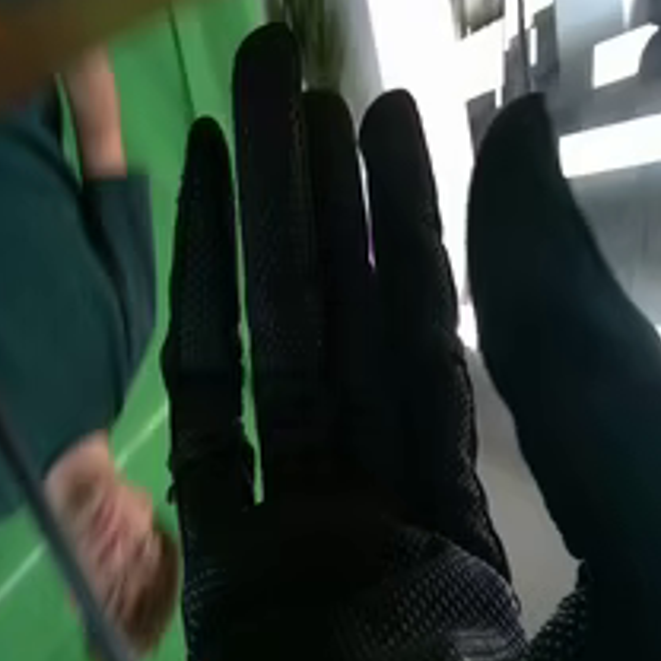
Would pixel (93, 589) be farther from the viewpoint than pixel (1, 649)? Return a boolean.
false
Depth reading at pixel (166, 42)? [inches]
44.1 in
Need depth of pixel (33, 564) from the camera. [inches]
42.8 in
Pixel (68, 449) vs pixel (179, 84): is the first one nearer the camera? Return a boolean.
true
